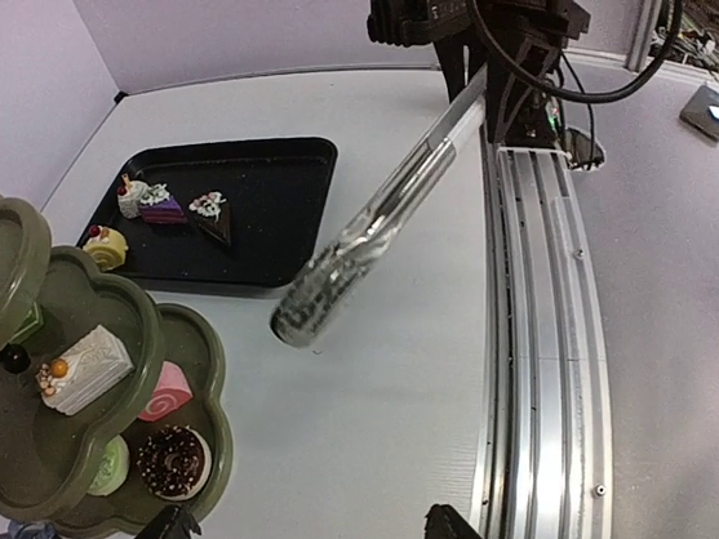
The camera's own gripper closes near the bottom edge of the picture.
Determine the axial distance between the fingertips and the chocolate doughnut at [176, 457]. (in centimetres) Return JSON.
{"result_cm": 20.4}

